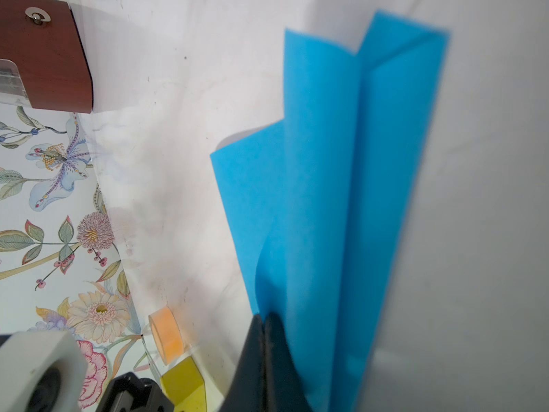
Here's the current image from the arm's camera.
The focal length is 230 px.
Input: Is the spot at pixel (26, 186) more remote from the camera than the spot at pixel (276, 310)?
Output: yes
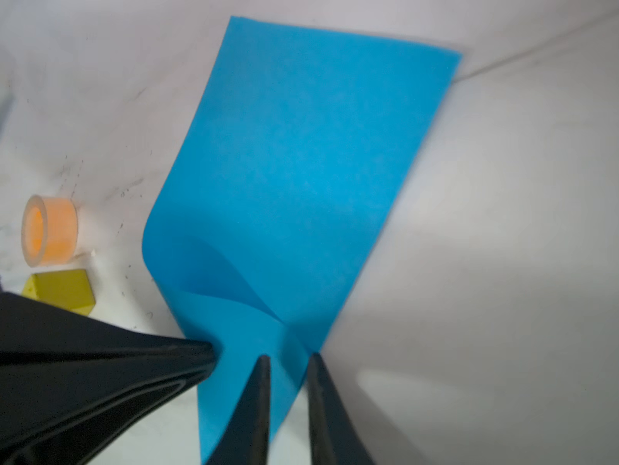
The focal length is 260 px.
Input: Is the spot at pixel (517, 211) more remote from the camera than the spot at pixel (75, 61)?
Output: no
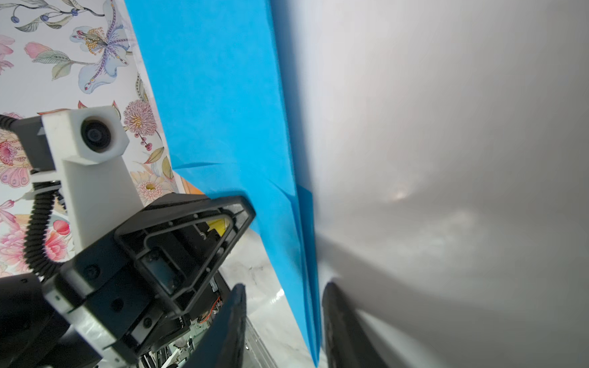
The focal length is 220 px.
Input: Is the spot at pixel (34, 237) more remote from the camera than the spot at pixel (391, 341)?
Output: yes
